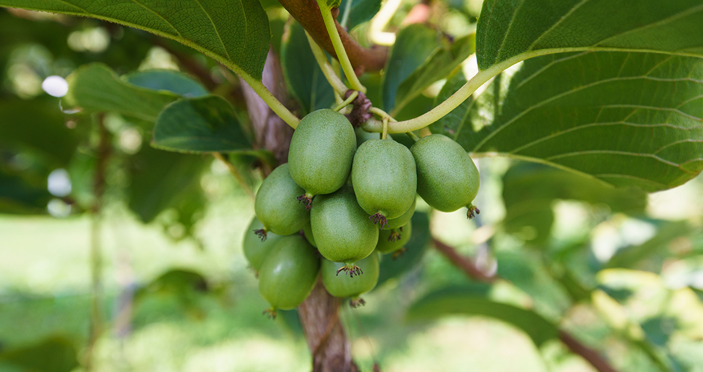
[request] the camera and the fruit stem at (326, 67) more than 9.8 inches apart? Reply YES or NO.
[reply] NO
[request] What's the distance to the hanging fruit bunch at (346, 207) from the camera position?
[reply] approx. 5.2 inches
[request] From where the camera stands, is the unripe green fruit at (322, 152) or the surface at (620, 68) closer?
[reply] the unripe green fruit at (322, 152)
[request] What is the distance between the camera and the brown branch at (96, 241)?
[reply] approx. 14.3 inches
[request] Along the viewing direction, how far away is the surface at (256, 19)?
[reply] approx. 5.3 inches
